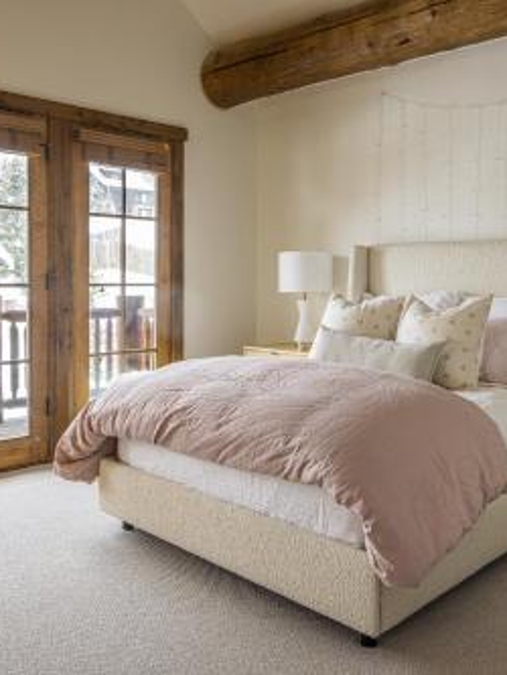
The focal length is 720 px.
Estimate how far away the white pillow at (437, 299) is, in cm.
393.9
